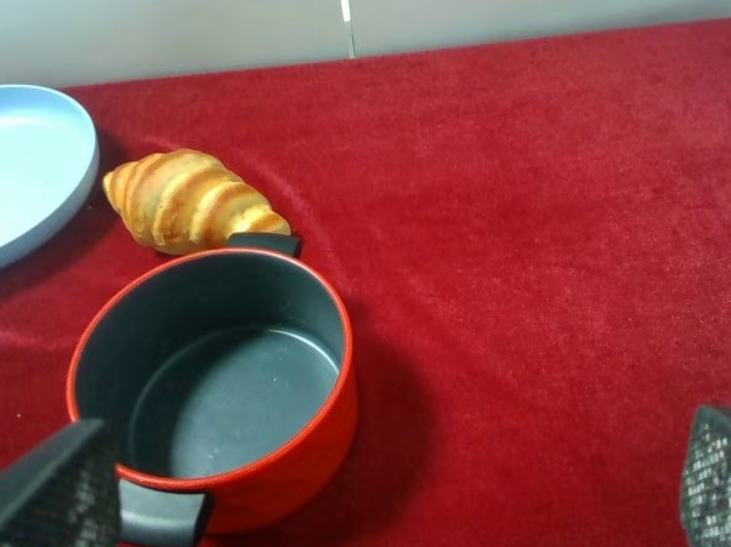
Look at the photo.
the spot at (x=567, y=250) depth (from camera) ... 42 centimeters
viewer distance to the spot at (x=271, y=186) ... 49 centimeters
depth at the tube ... tube not visible
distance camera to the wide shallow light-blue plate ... 52 centimeters
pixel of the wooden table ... no wooden table in this image
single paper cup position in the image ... no single paper cup in view
